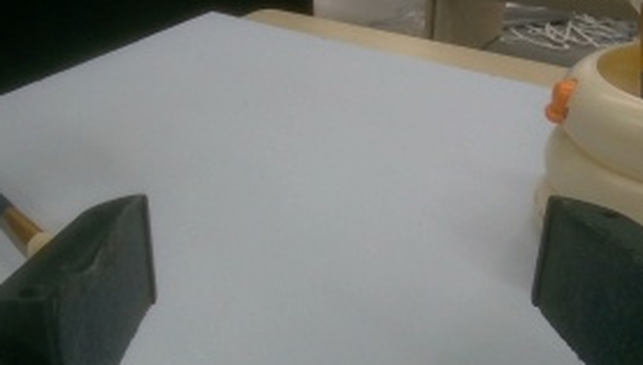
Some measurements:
Please tell me the depth of pixel (344, 254) as seen from the camera. Give it in cm.
Answer: 29.7 cm.
What's the range from the camera to pixel (279, 47) (cm)?
Answer: 56.6 cm.
Find the depth of pixel (395, 24). Give it in cm.
Answer: 241.4 cm.
What is the distance between pixel (279, 47) and pixel (8, 182), measured point to point (cm)?
Answer: 31.1 cm.
what is the distance from camera to pixel (616, 24) minus the distance to pixel (8, 182)
Give it in cm.
Answer: 196.0 cm.
Is pixel (114, 24) less than 300 cm from the camera? (Y/N)
Answer: Y.
What's the camera depth reading for pixel (486, 87) (cm)?
Answer: 45.7 cm.
